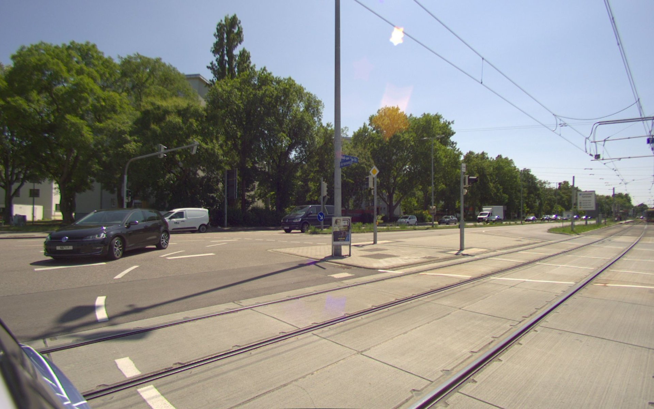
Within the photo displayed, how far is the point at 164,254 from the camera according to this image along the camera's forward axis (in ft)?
36.0

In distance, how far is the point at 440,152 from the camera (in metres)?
55.3

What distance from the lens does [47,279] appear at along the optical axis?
7.10m

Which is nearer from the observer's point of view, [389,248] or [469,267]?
[469,267]

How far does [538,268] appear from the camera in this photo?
935 centimetres

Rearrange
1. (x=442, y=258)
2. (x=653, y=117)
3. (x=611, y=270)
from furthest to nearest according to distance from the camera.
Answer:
(x=653, y=117)
(x=442, y=258)
(x=611, y=270)

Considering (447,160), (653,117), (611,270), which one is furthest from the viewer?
(447,160)

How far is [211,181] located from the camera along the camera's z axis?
3429cm

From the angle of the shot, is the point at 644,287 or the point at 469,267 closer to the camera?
the point at 644,287

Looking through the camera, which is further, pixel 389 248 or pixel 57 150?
pixel 57 150

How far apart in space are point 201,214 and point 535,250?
810 inches

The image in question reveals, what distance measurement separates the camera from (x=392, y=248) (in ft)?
45.8

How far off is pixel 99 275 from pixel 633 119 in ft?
97.5

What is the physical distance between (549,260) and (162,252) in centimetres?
1284

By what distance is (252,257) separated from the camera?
34.5ft

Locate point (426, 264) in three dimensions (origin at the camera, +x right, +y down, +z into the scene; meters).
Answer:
(3.13, 1.78, 10.18)

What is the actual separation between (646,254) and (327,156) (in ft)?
94.6

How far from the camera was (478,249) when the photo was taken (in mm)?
14257

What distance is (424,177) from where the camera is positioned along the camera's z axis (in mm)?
56629

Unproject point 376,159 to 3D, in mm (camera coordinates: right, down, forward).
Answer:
(9515, -7402, 59018)

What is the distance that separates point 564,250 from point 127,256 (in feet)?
55.3

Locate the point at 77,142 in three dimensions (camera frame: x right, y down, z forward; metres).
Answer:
(-19.64, -4.77, 27.31)

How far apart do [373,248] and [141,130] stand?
944 inches
